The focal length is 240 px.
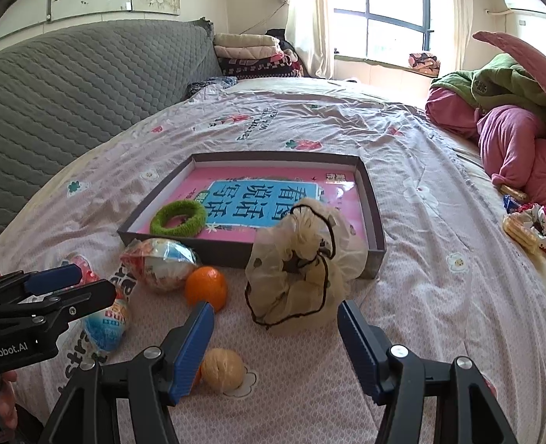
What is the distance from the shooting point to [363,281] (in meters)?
0.216

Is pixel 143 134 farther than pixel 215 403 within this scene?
Yes

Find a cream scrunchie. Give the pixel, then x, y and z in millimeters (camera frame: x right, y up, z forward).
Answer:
(302,265), at (24, -35, 187)

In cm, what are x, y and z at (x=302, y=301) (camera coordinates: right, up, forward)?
(2.2, -6.1, 17.5)

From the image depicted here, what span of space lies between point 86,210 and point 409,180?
589mm

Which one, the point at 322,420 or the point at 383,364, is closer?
the point at 383,364

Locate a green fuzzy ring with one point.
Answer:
(179, 217)

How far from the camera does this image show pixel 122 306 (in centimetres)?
17.6

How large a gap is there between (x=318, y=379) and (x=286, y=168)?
0.330m

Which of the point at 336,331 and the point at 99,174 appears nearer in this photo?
the point at 336,331

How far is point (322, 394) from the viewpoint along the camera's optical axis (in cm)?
13.6

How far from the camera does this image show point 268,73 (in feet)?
5.462

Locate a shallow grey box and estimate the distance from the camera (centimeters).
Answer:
[373, 203], 27.0 centimeters

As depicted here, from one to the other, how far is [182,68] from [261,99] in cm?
74.7

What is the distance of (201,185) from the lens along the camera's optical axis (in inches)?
14.90

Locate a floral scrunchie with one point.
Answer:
(528,223)

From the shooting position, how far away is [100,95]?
2.127 ft

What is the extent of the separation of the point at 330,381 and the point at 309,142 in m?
0.460

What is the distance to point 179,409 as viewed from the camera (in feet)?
0.420

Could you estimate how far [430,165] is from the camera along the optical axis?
41.3 cm

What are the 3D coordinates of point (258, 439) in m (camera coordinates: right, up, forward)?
(-0.011, -0.146, 0.112)
